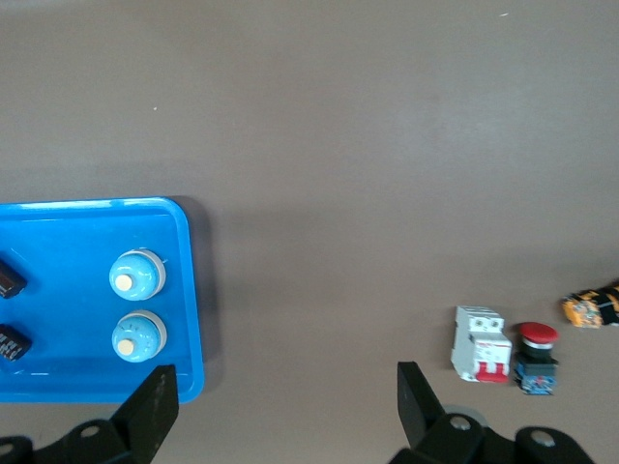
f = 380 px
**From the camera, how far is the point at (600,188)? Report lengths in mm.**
Approximately 413 millimeters.

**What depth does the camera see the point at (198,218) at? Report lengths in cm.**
It's 46.1 centimeters away.

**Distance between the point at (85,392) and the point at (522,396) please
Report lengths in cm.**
Around 55.9 centimeters.

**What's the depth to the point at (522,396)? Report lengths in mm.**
Roughly 458 millimeters.

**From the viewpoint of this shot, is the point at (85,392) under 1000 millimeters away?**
yes

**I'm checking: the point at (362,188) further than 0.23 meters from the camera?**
yes

